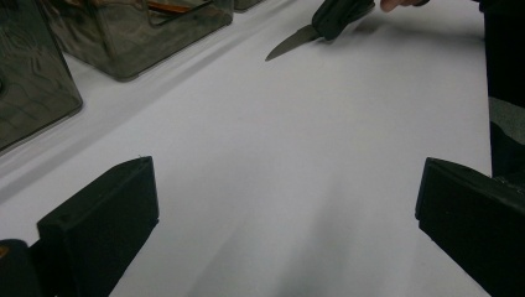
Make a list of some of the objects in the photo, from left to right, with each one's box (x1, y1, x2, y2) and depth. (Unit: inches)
clear plastic bin: [0, 0, 82, 151]; 6.1 in
clear plastic bin: [41, 0, 233, 80]; 7.3 in

